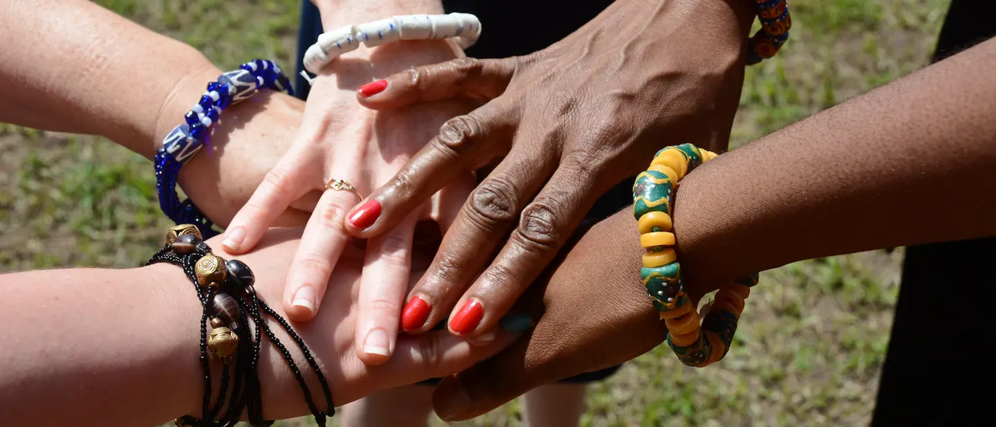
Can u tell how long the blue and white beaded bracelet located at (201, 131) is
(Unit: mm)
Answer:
~70 millimetres
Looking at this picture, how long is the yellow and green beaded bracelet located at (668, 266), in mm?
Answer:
~74 millimetres
